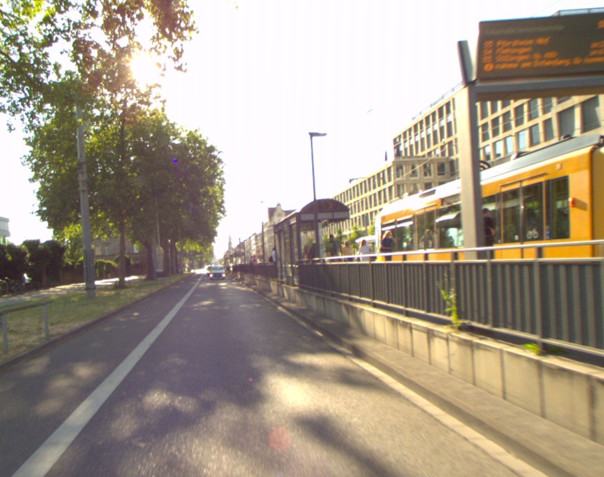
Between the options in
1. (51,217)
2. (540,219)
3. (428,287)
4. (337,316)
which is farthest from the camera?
(51,217)

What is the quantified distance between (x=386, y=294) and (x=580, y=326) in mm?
3963

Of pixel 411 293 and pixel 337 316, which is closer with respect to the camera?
pixel 411 293

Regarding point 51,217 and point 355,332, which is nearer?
point 355,332

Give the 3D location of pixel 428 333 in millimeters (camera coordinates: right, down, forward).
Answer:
(1662, 1328, 6628)

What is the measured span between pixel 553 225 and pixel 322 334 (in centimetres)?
566

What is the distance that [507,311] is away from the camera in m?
4.78

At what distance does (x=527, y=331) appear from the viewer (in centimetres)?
453

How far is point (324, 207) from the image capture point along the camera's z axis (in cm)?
1569

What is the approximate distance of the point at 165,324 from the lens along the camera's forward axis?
11951mm

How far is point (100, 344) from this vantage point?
29.8 ft

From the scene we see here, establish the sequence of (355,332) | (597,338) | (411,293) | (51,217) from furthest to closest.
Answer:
(51,217)
(355,332)
(411,293)
(597,338)

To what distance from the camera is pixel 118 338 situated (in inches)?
385

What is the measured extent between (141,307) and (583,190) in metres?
14.0

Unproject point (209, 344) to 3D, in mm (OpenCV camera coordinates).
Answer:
(-1961, 2201, 8988)

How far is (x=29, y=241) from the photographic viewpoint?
36.0 metres

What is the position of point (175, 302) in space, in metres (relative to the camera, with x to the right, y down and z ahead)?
(-5.65, 2.80, 18.97)

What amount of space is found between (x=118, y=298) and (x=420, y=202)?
13932 mm

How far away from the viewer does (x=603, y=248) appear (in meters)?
9.97

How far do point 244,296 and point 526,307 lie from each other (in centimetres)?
1736

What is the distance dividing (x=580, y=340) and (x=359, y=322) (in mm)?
4966

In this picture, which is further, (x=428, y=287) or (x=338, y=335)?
(x=338, y=335)

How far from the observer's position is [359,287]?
9.22 m
